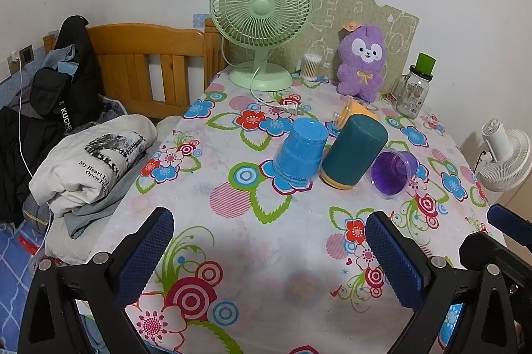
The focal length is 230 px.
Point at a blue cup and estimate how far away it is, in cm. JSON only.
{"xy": [301, 152], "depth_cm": 31.5}
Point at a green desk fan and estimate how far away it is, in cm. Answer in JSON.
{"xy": [261, 19], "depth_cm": 42.2}
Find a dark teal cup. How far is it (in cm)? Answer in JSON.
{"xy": [354, 151], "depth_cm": 29.4}
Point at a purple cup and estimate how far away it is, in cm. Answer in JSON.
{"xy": [394, 171], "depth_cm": 34.8}
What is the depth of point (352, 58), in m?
0.565
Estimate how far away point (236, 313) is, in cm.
18.8
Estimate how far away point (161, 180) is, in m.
0.311
